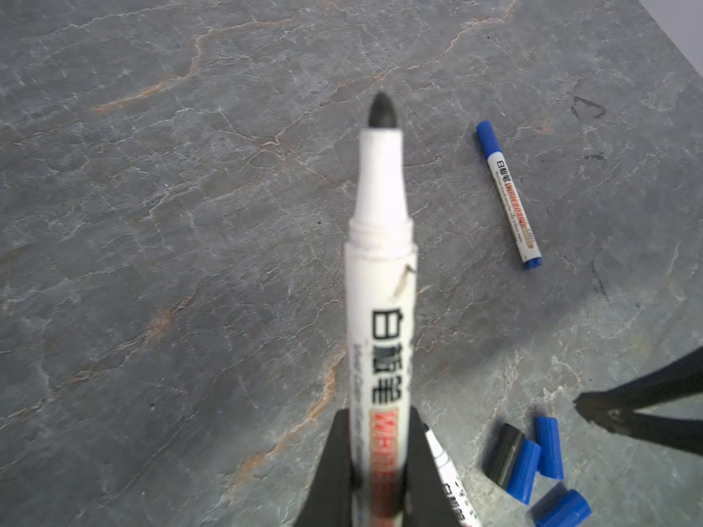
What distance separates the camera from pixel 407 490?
0.196 feet

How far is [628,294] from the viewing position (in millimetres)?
250

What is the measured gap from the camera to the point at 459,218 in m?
0.25

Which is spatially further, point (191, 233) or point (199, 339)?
point (191, 233)

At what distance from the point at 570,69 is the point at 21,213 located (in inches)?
20.80

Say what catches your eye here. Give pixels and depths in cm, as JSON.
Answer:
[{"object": "grey bench", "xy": [125, 229], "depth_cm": 21.3}, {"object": "held pen", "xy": [378, 273], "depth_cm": 5.2}]

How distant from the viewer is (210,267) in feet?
0.70

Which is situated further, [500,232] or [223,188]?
[500,232]

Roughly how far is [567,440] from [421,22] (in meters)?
0.40

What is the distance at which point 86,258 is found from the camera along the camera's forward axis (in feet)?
0.67

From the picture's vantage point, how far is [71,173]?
0.22 m

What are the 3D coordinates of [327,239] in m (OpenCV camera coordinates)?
(-0.017, -0.017, 0.230)

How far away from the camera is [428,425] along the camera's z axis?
19.8cm

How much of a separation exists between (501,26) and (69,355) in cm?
49.5

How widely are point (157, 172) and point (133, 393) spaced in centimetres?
14.3

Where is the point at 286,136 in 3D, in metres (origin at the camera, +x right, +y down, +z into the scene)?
(-0.054, -0.100, 0.253)

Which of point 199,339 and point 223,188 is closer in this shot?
point 199,339

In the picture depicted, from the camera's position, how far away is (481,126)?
275 millimetres
